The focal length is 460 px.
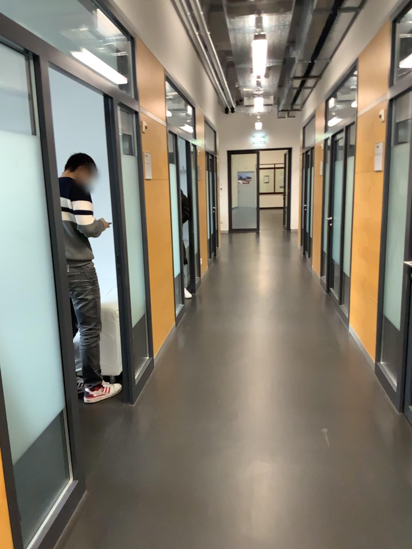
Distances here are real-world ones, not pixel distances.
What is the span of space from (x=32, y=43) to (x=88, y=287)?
1.70 metres

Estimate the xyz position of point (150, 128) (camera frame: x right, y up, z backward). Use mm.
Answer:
(-451, 1150, -3746)

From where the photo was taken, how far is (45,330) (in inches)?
76.8

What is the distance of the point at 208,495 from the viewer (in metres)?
2.26

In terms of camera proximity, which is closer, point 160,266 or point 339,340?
point 160,266

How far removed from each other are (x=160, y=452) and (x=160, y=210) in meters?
2.04

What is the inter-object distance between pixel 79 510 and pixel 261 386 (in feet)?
5.45

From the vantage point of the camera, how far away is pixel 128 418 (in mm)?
3027

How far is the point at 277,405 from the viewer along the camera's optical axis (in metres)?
3.15

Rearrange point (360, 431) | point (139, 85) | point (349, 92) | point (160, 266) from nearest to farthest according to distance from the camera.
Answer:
point (360, 431) < point (139, 85) < point (160, 266) < point (349, 92)

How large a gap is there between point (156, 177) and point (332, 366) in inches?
85.2

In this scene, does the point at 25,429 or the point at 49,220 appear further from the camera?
the point at 49,220

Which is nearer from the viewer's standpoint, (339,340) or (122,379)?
(122,379)

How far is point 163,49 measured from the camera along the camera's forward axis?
4.22 metres

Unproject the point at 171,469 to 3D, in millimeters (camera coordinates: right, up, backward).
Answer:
(-181, -1092, -2473)

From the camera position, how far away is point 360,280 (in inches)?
150

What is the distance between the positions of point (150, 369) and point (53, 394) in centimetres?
181

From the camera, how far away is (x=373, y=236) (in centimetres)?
357

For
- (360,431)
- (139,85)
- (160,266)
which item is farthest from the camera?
(160,266)

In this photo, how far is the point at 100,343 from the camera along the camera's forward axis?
336 cm

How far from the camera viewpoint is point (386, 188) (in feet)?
11.2

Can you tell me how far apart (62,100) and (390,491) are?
3.70 m

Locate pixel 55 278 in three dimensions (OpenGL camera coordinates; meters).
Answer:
(-0.68, -0.05, -2.06)
